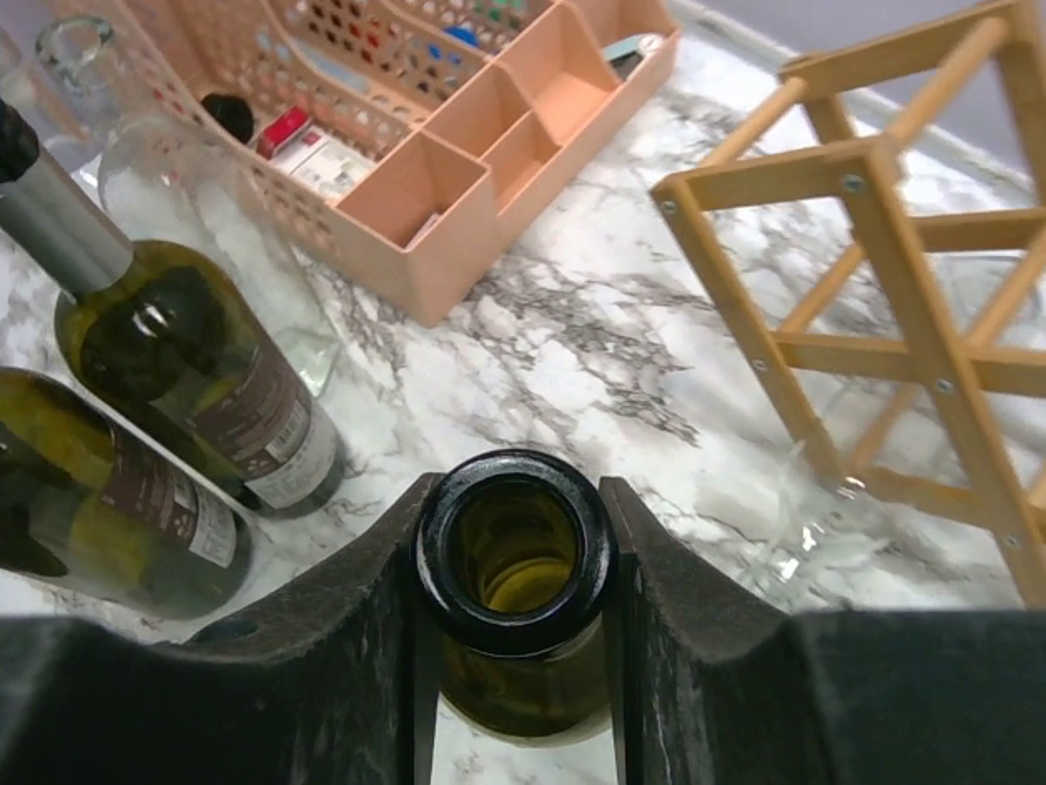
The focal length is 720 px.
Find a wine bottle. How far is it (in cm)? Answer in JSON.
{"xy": [14, 478], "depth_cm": 26.5}
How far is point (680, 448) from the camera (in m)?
0.47
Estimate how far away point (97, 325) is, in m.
0.27
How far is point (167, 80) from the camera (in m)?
0.46
